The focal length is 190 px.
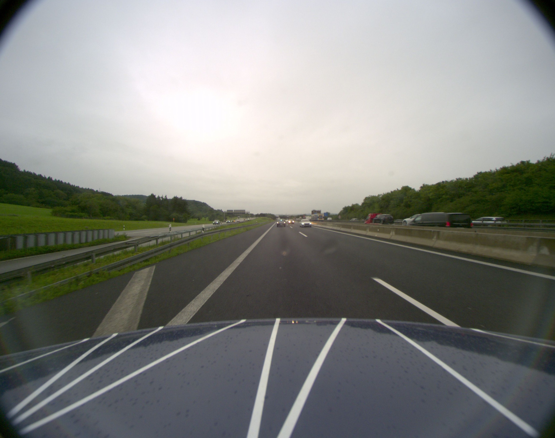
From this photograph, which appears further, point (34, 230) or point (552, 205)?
point (552, 205)

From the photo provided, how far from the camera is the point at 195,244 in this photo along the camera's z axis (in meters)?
12.6

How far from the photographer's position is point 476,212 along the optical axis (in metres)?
43.7

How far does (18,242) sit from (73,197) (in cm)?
6288

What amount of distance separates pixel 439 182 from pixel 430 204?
23.3ft

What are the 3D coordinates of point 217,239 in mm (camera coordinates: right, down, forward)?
(-5216, 1559, 16551)

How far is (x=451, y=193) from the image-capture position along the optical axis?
179 feet

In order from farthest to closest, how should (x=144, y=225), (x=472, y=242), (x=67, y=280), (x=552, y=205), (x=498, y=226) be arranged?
(x=144, y=225), (x=552, y=205), (x=498, y=226), (x=472, y=242), (x=67, y=280)

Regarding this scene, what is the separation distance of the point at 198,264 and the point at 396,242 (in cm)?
1113

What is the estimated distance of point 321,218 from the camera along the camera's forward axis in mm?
79485

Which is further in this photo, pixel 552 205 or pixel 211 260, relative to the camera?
pixel 552 205

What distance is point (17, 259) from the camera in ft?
29.3

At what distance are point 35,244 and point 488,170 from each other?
7867 cm

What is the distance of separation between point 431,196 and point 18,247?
78.7 metres

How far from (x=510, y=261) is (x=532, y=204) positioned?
4585 centimetres

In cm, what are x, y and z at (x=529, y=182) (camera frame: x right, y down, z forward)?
(4789, -734, 3724)

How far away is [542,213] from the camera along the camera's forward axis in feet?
110

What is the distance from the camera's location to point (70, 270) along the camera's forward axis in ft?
21.4

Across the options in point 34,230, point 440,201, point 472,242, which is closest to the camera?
point 472,242

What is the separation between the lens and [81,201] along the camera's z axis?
2169 inches

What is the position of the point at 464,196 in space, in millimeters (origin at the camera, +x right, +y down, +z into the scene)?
(48150, -6512, 50389)

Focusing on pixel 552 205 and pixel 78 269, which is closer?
pixel 78 269

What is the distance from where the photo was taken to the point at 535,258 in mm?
5546
